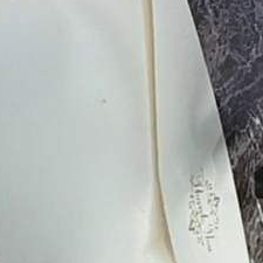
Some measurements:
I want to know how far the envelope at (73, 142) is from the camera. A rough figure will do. ~12 cm
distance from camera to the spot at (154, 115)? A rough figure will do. ~14 cm
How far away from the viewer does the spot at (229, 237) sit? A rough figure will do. ~17 cm
